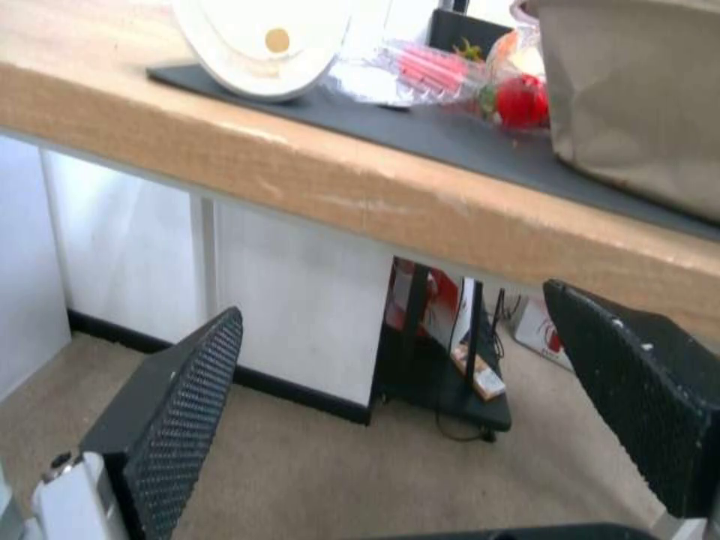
Q1. Depth ordering question: point (628, 472) in front of point (370, 269) relative to the camera? Return a boolean.
A1. false

Q2. Is point (391, 203) at a shallower depth than point (317, 308)? Return a boolean.
A2. true

Q3. Of point (112, 120) and point (163, 340), which lies nearer to the camera? Tell me briefly.
A3. Of point (163, 340) and point (112, 120), the one nearer the lens is point (112, 120).

Q4. What depth does the camera see point (97, 153) at? Tell me briefly.
A4. The camera is separated from point (97, 153) by 15.9 centimetres.

Q5. Distance of point (391, 203) relative to point (97, 153)? Tell me briefly.
A5. Point (97, 153) and point (391, 203) are 13.0 centimetres apart.

